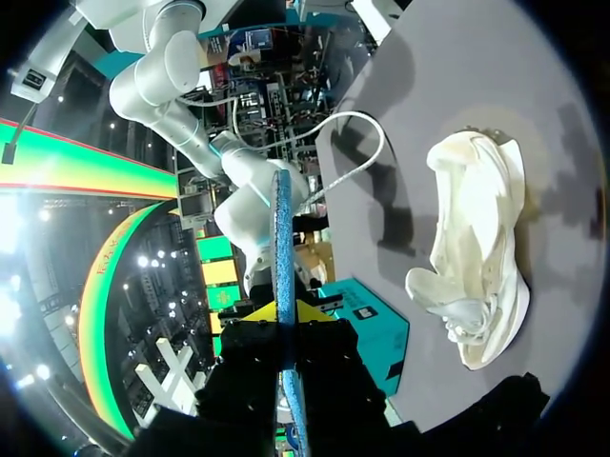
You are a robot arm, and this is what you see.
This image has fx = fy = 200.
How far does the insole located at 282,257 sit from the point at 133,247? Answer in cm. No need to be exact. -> 533
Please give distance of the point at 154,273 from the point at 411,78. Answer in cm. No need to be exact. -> 650
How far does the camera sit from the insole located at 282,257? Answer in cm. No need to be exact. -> 9
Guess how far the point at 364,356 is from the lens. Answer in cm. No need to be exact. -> 37
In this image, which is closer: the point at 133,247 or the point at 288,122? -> point at 288,122
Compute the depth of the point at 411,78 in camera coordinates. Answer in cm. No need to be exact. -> 23
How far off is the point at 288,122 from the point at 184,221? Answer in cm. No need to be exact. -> 173
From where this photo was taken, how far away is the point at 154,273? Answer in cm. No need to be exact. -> 474
